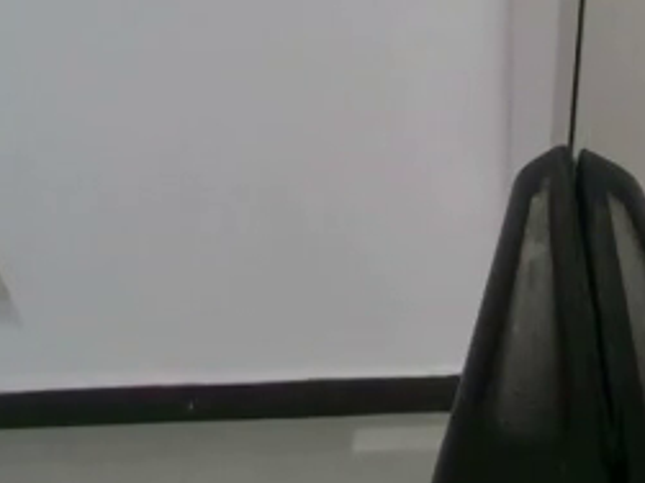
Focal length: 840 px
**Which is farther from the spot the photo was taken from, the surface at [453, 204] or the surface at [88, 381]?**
the surface at [88, 381]

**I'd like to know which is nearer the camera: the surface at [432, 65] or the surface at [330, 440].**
the surface at [432, 65]

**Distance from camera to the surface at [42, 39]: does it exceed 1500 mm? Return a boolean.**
false

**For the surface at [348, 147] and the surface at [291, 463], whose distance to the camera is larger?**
the surface at [291, 463]

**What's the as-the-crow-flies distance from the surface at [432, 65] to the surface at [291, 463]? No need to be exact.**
562 mm

